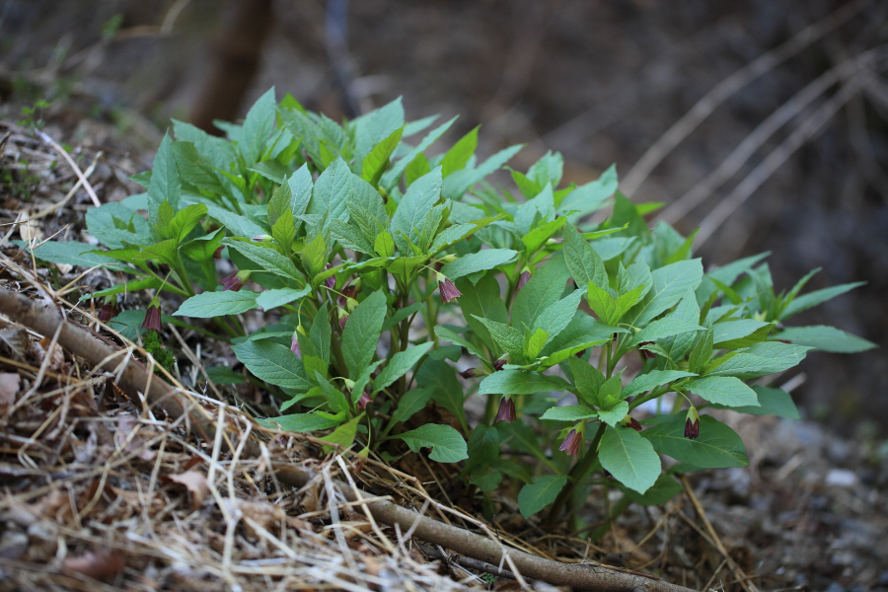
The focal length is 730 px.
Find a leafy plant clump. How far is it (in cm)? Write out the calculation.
Position in the image: (454, 303)
Opposite edges: (93, 208), (791, 404)
Apparent size = √((791 − 93)² + (404 − 208)²) = 725 px
Actual size ≈ 59.3 cm
Distance = focal length × actual size / apparent size = 730 × 59.3 / 725 = 59.7 cm
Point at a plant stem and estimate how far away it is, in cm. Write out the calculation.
Position in the image: (575, 477)
Opposite edges: (548, 525), (606, 424)
Apparent size = √((606 − 548)² + (525 − 424)²) = 116 px
Actual size ≈ 10.0 cm
Distance = focal length × actual size / apparent size = 730 × 10.0 / 116 = 62.9 cm
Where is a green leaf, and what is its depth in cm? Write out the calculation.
Position in the image: (699, 448)
Opposite edges: (642, 431), (745, 453)
Apparent size = √((745 − 642)² + (453 − 431)²) = 105 px
Actual size ≈ 8.2 cm
Distance = focal length × actual size / apparent size = 730 × 8.2 / 105 = 57.0 cm
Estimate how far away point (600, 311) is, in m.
0.567
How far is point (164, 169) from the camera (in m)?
0.612
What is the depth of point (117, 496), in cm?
49.5
